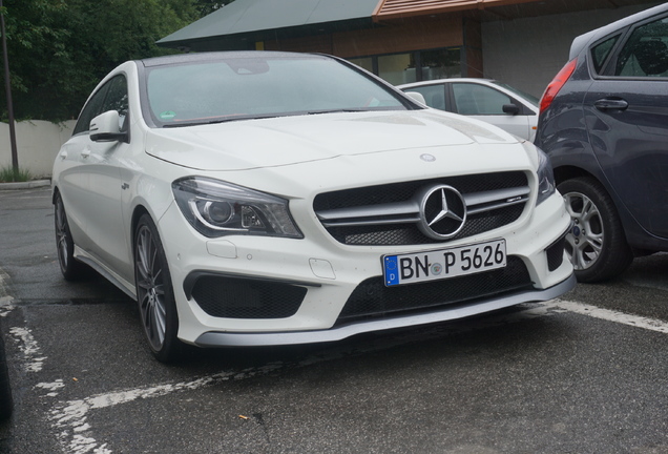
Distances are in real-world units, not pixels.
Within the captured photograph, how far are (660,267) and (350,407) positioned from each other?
10.8 feet

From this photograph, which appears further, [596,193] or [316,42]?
[316,42]

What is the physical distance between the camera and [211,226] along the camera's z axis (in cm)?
362

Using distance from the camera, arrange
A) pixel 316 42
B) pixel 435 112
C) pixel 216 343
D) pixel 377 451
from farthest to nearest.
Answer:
pixel 316 42, pixel 435 112, pixel 216 343, pixel 377 451

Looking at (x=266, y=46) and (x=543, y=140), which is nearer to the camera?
(x=543, y=140)

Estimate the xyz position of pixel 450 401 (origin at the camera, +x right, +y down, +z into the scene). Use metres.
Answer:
(0.44, 0.66, 3.34)

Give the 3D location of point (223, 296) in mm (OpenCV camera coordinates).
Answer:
(-455, 287, 3637)

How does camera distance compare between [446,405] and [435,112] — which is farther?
[435,112]

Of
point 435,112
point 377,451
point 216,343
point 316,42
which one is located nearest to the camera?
point 377,451

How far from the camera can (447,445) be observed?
9.60 feet

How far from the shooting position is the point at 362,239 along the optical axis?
11.9 feet

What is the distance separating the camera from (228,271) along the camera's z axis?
11.6 ft

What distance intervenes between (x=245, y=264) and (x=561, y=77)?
2.84 meters

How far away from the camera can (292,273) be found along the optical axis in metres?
3.52

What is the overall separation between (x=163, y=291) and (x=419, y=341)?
1223mm

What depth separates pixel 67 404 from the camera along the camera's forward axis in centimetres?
365

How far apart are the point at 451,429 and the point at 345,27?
1933 centimetres

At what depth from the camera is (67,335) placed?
4.90 metres

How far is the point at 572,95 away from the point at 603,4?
14.7 meters

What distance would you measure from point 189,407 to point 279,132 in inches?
53.7

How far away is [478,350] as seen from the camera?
3.98 metres

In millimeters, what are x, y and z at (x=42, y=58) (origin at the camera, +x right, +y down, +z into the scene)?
(-9144, -5289, 27812)

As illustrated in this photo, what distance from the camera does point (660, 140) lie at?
471 centimetres
